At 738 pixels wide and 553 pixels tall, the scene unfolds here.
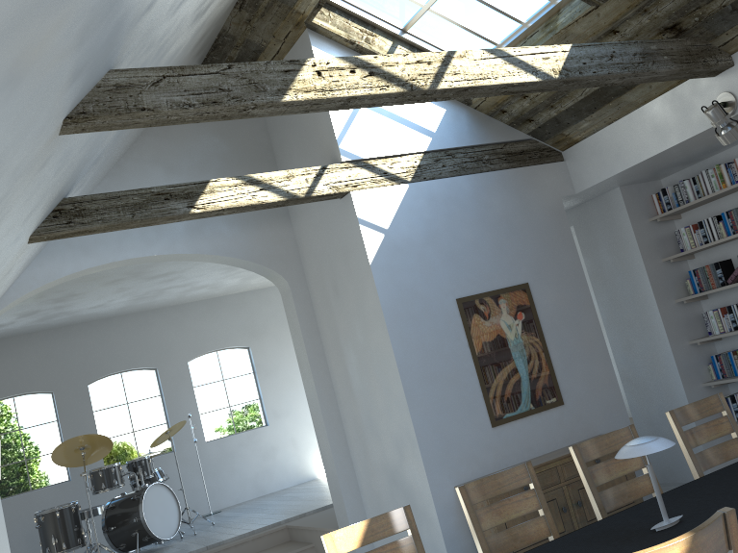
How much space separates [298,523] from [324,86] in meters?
5.46

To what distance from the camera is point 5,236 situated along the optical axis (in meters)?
4.71

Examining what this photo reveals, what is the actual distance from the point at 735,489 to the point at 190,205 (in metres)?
3.99

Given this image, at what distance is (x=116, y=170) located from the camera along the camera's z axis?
7.22m

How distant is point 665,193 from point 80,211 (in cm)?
516

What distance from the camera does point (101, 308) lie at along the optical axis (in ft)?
36.3

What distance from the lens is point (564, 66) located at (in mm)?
5239

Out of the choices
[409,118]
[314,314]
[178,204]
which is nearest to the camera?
[178,204]

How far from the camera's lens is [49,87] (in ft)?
10.4

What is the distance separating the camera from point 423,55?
189 inches

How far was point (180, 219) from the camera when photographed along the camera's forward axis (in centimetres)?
618

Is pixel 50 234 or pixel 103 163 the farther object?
pixel 103 163

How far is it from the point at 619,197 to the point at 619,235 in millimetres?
359

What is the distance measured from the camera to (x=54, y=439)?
1147 centimetres

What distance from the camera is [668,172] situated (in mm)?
7817

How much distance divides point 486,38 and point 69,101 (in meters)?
4.08

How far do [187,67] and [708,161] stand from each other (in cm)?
525

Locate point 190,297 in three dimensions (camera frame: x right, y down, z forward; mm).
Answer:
(-2506, 294, 12131)

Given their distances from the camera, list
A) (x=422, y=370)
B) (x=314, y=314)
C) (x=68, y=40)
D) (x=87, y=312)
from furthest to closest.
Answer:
(x=87, y=312) → (x=314, y=314) → (x=422, y=370) → (x=68, y=40)

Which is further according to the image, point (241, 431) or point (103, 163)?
point (241, 431)

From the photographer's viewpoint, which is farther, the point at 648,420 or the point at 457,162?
the point at 648,420

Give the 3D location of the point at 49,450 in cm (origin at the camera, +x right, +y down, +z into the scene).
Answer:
(-418, 228, 1142)

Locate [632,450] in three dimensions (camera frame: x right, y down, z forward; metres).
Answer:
(1.06, 0.70, 3.42)
